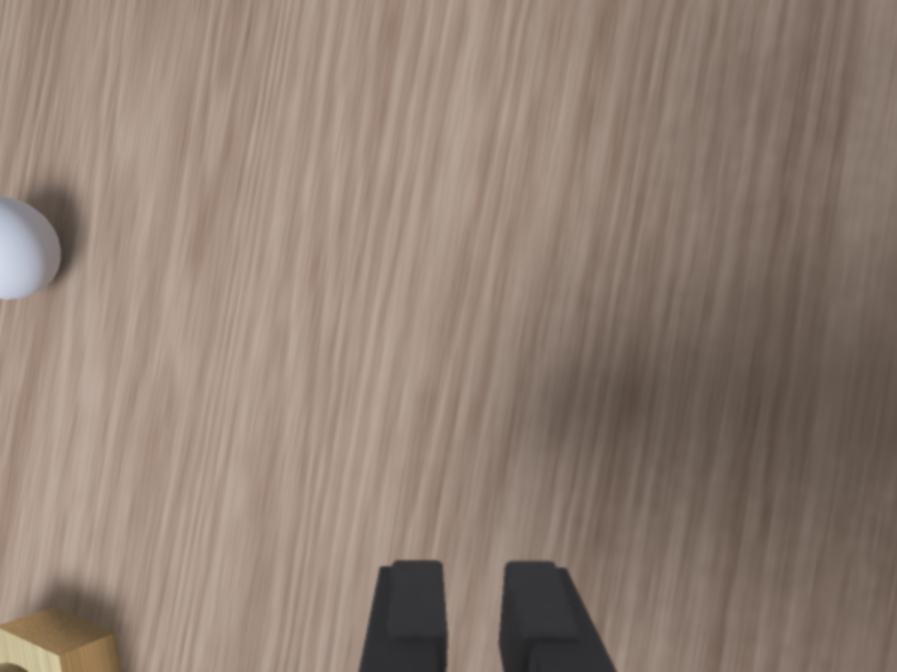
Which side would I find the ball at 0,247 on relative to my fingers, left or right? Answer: left
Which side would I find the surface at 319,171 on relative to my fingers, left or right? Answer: left
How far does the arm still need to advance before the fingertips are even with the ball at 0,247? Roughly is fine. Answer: 9 cm
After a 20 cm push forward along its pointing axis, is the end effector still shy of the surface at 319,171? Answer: no
